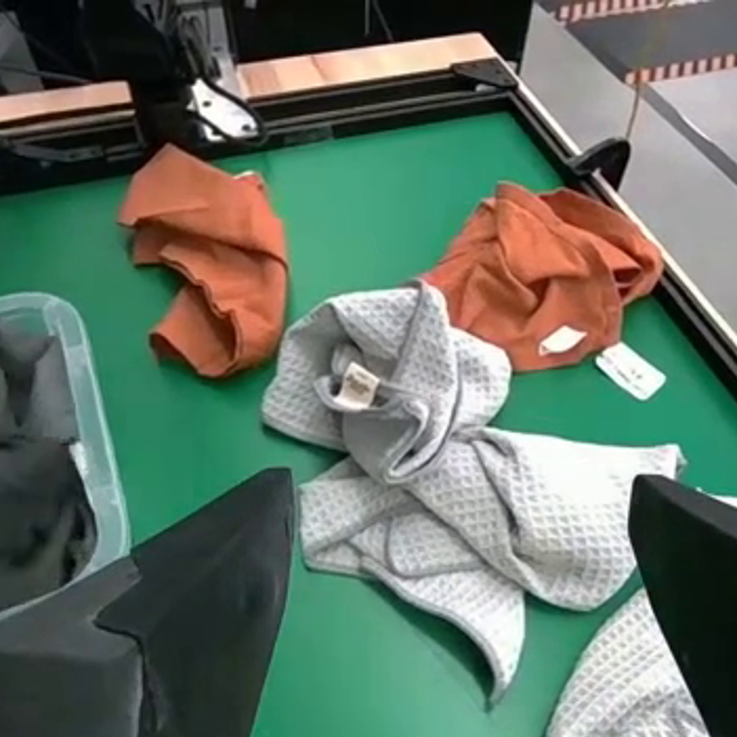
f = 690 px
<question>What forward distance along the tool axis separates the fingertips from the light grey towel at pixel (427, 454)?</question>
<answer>about 0.283 metres</answer>
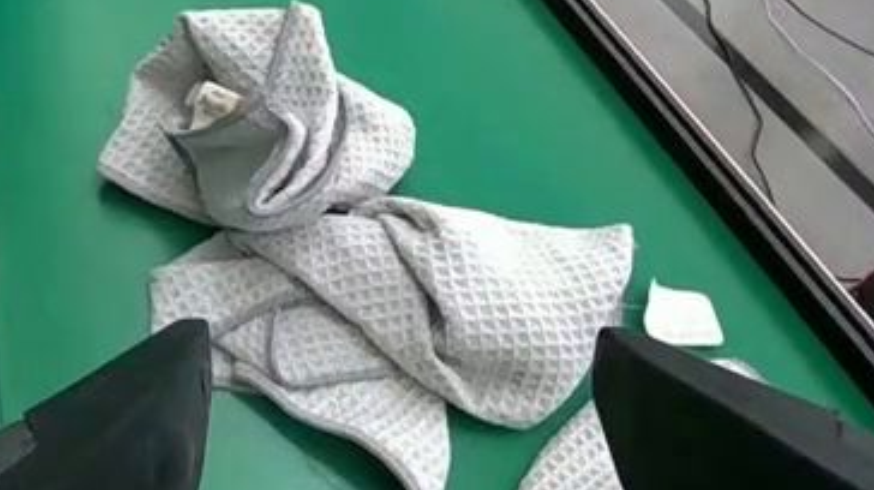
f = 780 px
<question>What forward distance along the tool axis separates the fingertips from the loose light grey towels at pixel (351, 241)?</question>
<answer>about 0.261 metres</answer>
